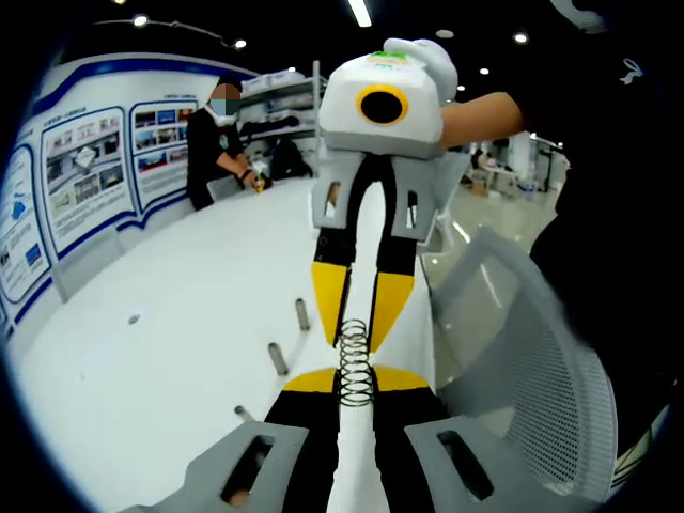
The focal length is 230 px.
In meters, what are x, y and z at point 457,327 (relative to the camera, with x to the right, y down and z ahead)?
(0.171, 0.102, 0.313)

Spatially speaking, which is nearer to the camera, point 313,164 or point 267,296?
point 267,296

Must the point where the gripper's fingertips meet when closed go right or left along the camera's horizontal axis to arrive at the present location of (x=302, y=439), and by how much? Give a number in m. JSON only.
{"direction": "left", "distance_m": 0.017}

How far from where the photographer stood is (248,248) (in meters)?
0.61

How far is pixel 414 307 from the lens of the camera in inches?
14.98

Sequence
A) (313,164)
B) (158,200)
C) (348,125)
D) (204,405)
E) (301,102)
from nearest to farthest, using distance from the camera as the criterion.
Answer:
(348,125)
(204,405)
(158,200)
(313,164)
(301,102)

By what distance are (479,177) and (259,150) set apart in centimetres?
422.3

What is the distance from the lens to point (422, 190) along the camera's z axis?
13.4 cm

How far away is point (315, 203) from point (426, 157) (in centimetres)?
8.0

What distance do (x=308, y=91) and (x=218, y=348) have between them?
9.427ft

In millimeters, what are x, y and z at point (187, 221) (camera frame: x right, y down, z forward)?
(-816, -205, 935)

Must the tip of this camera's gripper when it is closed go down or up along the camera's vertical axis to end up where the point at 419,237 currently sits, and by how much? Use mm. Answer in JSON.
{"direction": "up", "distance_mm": 73}

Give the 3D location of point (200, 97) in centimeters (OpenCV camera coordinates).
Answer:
(-174.9, -194.9, 172.3)

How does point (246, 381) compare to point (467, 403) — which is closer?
point (467, 403)

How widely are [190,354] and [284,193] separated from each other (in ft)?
3.65

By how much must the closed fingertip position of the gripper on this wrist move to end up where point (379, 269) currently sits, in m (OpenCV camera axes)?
(0.014, -0.054, 0.008)

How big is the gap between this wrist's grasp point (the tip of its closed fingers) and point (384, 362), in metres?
0.19

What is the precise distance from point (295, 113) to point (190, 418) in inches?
103.30

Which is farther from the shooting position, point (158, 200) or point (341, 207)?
point (158, 200)

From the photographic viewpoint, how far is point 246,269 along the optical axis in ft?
1.66

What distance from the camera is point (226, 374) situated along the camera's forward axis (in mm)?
258

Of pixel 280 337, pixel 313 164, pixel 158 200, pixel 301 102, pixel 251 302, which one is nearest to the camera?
pixel 280 337

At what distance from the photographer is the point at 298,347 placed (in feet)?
1.02

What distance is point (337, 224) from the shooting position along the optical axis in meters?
0.13

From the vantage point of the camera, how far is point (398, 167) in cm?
13.8

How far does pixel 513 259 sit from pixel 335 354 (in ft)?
0.92

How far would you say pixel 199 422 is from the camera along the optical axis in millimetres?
184
